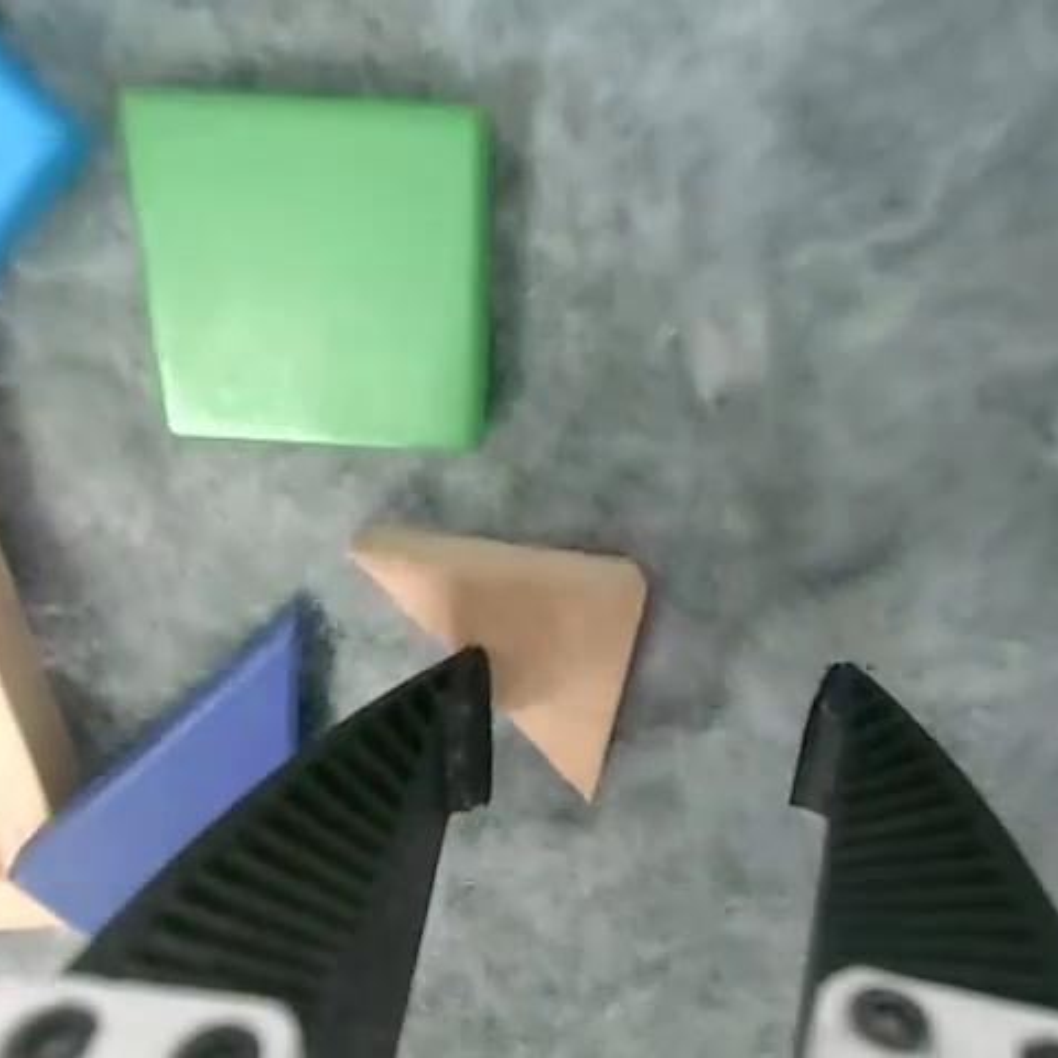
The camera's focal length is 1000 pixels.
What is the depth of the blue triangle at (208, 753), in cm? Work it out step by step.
Actual size ≈ 4.5 cm
Edge pixels: (44, 903), (298, 672)
Size in pixels = √((298 - 44)² + (903 - 672)²) = 343 px
Distance = focal length × actual size / size in pixels = 1000 × 4.5 / 343 = 13.1 cm
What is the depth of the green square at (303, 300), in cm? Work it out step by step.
Actual size ≈ 3.5 cm
Edge pixels: (302, 440), (305, 101)
Size in pixels = √((305 - 302)² + (440 - 101)²) = 339 px
Distance = focal length × actual size / size in pixels = 1000 × 3.5 / 339 = 10.3 cm
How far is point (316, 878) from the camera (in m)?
0.09
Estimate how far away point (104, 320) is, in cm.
11.6
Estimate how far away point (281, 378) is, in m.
0.11
